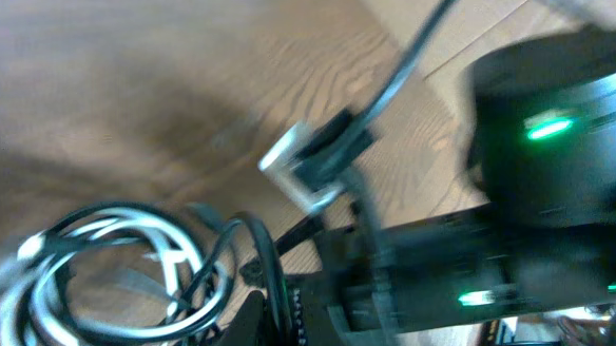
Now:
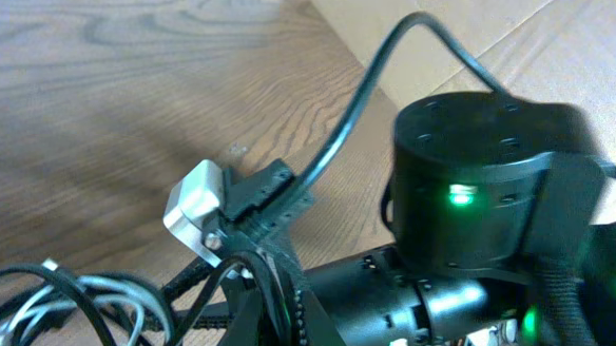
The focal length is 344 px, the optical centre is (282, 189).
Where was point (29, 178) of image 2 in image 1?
[12, 154]
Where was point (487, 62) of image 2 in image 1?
[526, 16]
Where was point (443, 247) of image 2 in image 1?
moved
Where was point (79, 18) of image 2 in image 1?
out of view
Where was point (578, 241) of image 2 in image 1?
moved
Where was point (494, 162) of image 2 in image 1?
moved
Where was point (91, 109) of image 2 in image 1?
[83, 70]
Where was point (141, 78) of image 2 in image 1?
[140, 34]
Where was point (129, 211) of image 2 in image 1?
[133, 190]
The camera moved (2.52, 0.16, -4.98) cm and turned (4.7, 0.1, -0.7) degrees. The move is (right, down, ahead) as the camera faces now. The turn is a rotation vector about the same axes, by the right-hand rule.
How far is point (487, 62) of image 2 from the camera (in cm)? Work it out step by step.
In image 1: (526, 16)
Lens distortion: small
Corrected for the turn = (526, 16) rotated by (-4.7, -0.1, 0.7) degrees = (518, 53)
Shift in x = 518 - 487 = 31 px
Pixels from centre = 518 - 282 = 236 px
Depth = (focal length * move right - pixels from centre * move ahead) / shift = (344 * 2.52 - 236 * (-4.98)) / 31 = (866.88 - (-1175.28)) / 31 = 2042.16 / 31 = 65.9 cm
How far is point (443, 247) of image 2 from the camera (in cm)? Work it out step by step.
In image 1: it moved, so can't triangulate
Depth ≈ 13.6 cm
